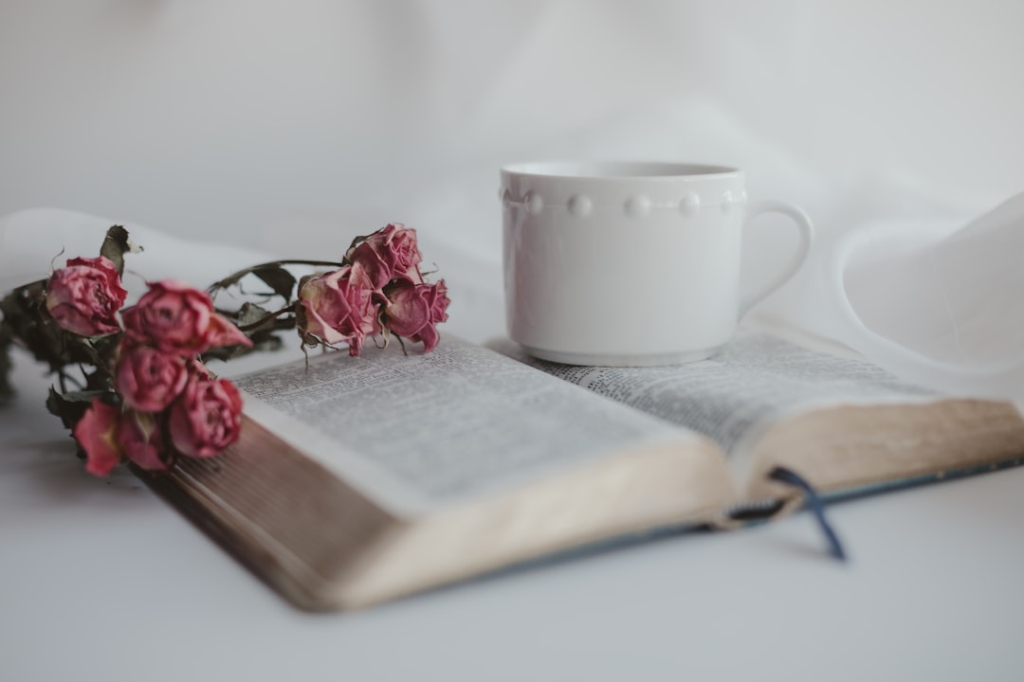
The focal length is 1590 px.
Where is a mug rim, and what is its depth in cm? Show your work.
Pixel: (619, 170)
Edges: (501, 169), (740, 170)
Size in pixels = √((740 − 501)² + (170 − 169)²) = 239 px
Physical size ≈ 9.0 cm
Depth = focal length × physical size / size in pixels = 1590 × 9.0 / 239 = 59.9 cm
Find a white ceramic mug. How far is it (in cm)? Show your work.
Pixel: (629, 258)
Edges: (506, 264), (807, 252)
Size in pixels = √((807 − 506)² + (264 − 252)²) = 301 px
Physical size ≈ 10.3 cm
Depth = focal length × physical size / size in pixels = 1590 × 10.3 / 301 = 54.4 cm
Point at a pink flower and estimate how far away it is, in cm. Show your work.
Pixel: (179, 320)
Edges: (126, 308), (251, 342)
Size in pixels = √((251 − 126)² + (342 − 308)²) = 130 px
Physical size ≈ 3.8 cm
Depth = focal length × physical size / size in pixels = 1590 × 3.8 / 130 = 46.5 cm
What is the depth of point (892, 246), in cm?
62.0
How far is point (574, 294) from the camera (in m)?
0.545
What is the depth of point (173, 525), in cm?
48.1
